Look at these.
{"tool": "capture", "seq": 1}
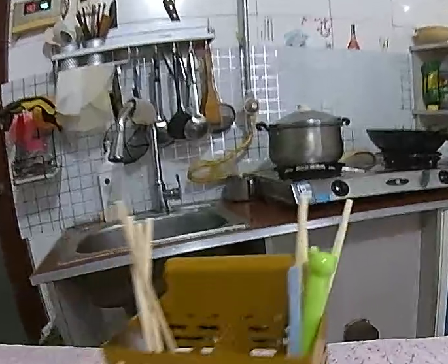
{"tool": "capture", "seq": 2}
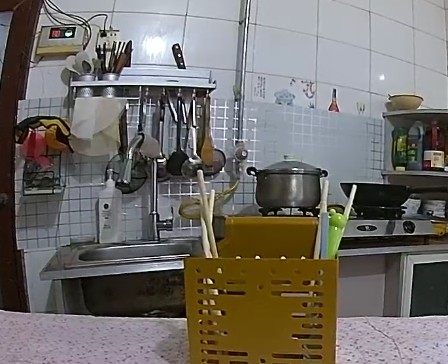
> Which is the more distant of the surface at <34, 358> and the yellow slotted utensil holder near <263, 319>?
Looking at the surface at <34, 358> and the yellow slotted utensil holder near <263, 319>, the one further back is the surface at <34, 358>.
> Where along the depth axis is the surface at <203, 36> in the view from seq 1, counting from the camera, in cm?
The surface at <203, 36> in the view from seq 1 is at a depth of 139cm.
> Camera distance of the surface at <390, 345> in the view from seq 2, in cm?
From the lens, the surface at <390, 345> in the view from seq 2 is about 42cm away.
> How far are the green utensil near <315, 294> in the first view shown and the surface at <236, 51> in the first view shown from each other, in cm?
The estimated distance from the surface at <236, 51> in the first view shown to the green utensil near <315, 294> in the first view shown is 139cm.
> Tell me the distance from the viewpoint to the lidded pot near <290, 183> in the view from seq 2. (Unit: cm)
The photo places the lidded pot near <290, 183> in the view from seq 2 at a depth of 140cm.
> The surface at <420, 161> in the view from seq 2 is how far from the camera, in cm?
The surface at <420, 161> in the view from seq 2 sits 185cm from the camera.
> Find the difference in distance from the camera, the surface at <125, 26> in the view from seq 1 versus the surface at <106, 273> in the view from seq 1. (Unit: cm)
From the camera, the surface at <125, 26> in the view from seq 1 is more distant than the surface at <106, 273> in the view from seq 1 by 39cm.
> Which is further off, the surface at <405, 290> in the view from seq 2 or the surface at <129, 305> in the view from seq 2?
Of the two, the surface at <405, 290> in the view from seq 2 and the surface at <129, 305> in the view from seq 2, the farther is the surface at <405, 290> in the view from seq 2.
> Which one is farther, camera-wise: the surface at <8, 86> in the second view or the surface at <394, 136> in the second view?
Of the surface at <8, 86> in the second view and the surface at <394, 136> in the second view, the one with the larger depth is the surface at <394, 136> in the second view.
